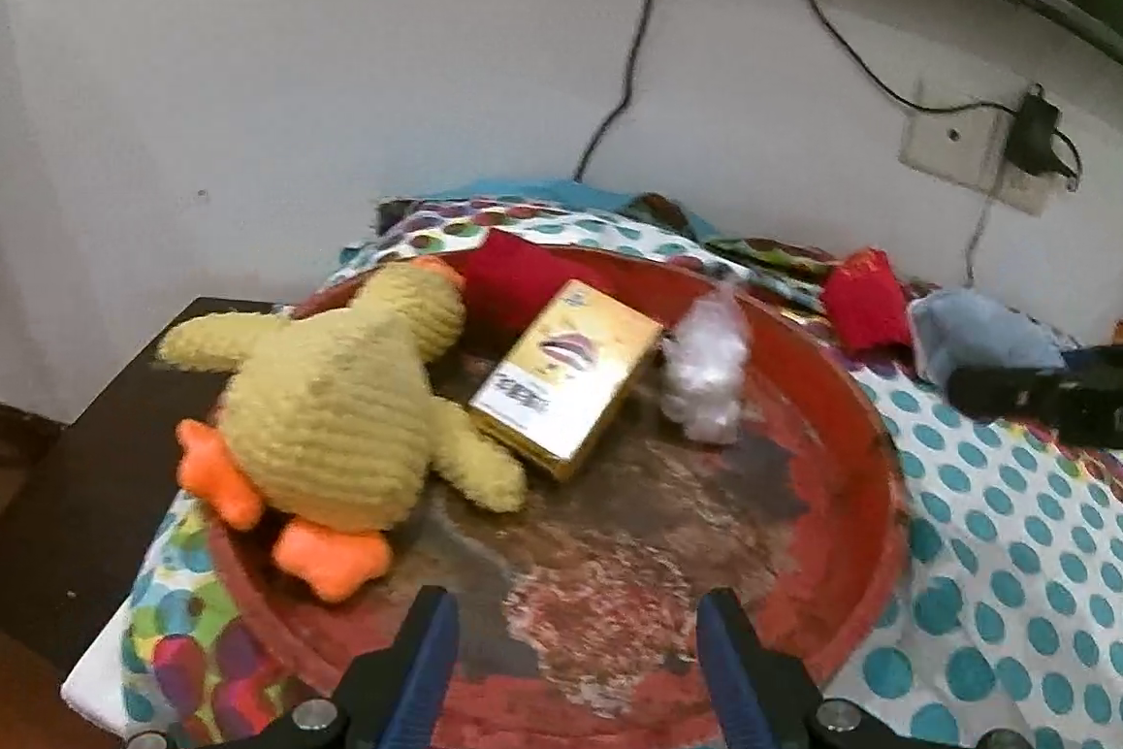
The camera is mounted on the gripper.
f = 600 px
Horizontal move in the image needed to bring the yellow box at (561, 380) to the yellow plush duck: left.
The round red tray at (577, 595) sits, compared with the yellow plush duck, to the right in the photo.
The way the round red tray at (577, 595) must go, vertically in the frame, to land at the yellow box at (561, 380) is up.
